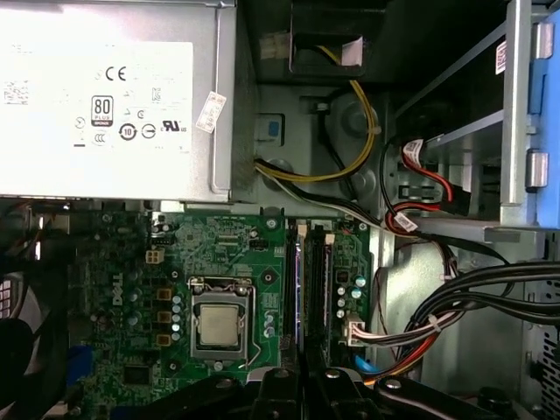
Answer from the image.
Query: Can you see whether the power supply at pixel (106,97) or the bare processor at pixel (217,325) is farther from the camera?
Result: The bare processor
Query: Next, the distance between the bare processor at pixel (217,325) and the power supply at pixel (106,97).
Result: Approx. 0.193 metres
Query: Camera distance of the spot at (265,162)?
Result: Approx. 0.262 metres
Query: Between the spot at (528,87) and the spot at (284,56), which is at greater depth?
Result: The spot at (284,56)
Query: Estimate depth: the spot at (383,312).
Result: Approx. 0.290 metres
Query: How far back from the lens is the spot at (474,52)?
Result: Approx. 0.164 metres
Query: The spot at (284,56) from the spot at (265,162), distance?
Result: Approx. 0.081 metres
Query: When you look at this photo, can you tell me which of the two, the spot at (421,118) or the spot at (207,88), is positioned farther away from the camera that took it?
Result: The spot at (421,118)
